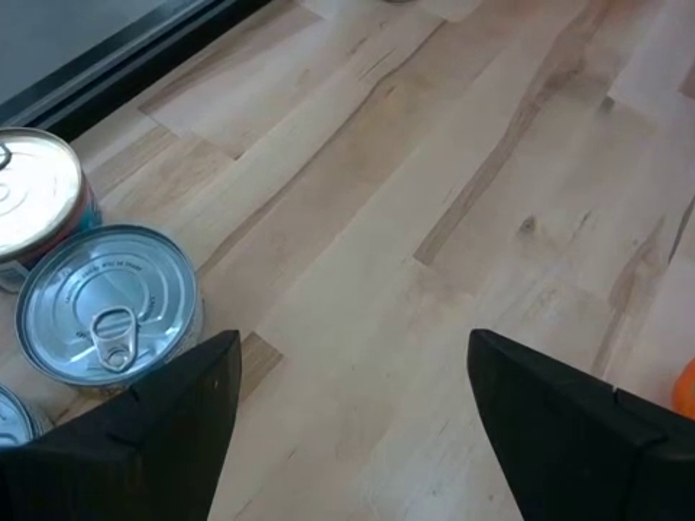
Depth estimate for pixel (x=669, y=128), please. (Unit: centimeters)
It's 36.9 centimeters away.
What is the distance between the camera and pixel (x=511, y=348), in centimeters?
The depth is 9.5 centimeters.
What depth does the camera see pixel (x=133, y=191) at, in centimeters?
It's 28.9 centimeters away.
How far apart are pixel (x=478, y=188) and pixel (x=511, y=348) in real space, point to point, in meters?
~0.241 meters
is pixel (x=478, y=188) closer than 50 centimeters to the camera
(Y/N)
Y
